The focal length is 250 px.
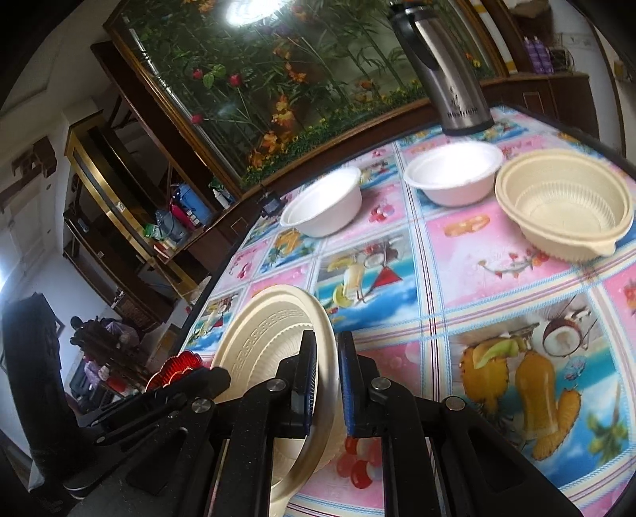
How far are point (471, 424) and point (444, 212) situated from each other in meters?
0.255

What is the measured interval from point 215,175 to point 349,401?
1.649 m

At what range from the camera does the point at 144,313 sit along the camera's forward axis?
3.208 m

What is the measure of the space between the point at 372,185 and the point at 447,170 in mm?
166

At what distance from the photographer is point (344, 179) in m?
0.396

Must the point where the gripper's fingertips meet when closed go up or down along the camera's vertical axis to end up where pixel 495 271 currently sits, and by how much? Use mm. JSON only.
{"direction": "up", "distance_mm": 38}

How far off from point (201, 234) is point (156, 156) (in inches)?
132.87

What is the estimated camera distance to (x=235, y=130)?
125.9 cm

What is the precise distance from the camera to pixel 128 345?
243.5 centimetres

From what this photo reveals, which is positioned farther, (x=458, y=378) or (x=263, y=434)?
(x=458, y=378)

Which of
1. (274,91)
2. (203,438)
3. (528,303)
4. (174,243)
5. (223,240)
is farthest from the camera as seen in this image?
(174,243)

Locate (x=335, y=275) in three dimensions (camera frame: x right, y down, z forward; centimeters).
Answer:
(1.3, 0.2, 29.5)

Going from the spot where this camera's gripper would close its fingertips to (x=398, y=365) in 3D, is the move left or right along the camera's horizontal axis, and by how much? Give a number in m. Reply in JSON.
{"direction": "right", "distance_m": 0.055}

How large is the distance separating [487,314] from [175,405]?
0.699 ft

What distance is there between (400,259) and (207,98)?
1.594 metres

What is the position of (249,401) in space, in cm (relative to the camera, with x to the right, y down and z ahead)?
(-2.4, 4.1, 6.8)

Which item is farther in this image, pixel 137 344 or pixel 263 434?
pixel 137 344

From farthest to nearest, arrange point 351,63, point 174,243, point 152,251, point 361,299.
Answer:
point 152,251 > point 174,243 > point 351,63 > point 361,299

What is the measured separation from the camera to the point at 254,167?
55.59 inches

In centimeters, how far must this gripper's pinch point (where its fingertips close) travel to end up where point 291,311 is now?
5.0

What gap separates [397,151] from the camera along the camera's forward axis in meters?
0.490

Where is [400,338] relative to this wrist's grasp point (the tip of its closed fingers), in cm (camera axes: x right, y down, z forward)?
(6.0, 1.5, 5.6)

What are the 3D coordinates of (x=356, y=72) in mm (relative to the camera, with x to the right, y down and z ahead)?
(168, -1051, 957)

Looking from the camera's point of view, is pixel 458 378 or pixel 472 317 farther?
pixel 472 317

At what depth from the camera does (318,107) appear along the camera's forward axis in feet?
3.686

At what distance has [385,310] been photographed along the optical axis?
0.701 ft

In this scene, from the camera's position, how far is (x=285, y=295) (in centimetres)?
16.1
